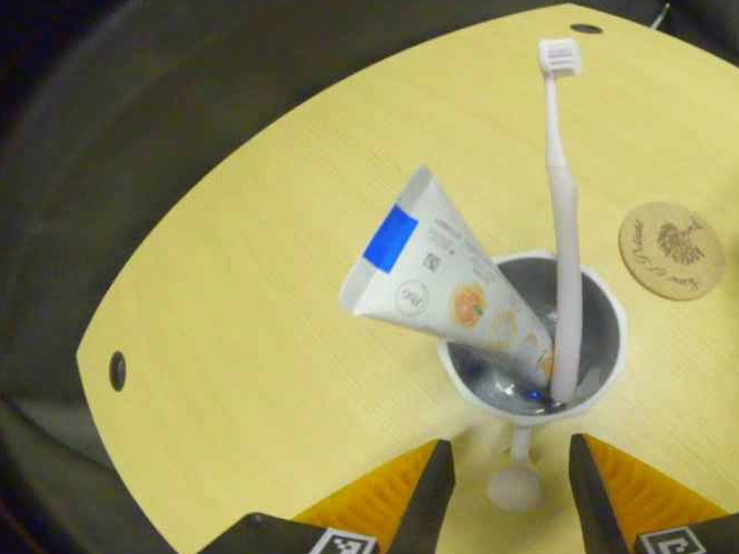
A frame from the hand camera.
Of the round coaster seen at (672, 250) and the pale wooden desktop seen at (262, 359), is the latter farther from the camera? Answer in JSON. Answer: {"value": true}
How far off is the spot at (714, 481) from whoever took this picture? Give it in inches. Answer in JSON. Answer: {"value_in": 4.7}
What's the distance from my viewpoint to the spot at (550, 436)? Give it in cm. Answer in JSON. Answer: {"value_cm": 19.2}
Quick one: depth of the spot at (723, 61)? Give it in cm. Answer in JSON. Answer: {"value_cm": 28.6}
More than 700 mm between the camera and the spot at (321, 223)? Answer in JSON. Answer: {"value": false}
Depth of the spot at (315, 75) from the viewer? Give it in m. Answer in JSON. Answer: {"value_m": 0.491}
